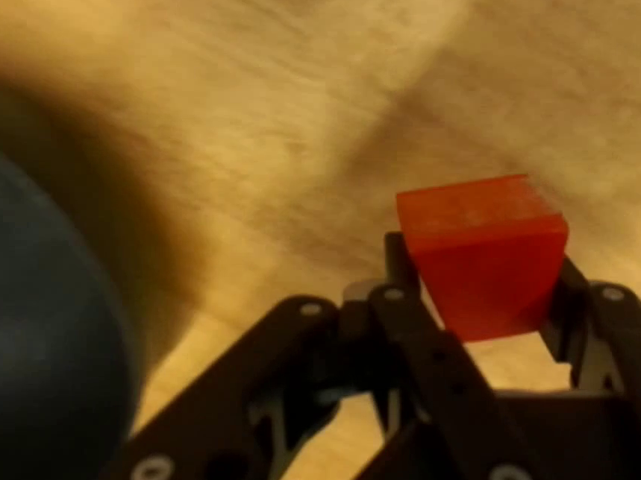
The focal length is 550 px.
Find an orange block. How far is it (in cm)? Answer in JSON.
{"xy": [485, 247], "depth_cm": 13.6}
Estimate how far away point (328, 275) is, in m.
0.218
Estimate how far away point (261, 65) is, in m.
0.182
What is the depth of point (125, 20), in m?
0.178
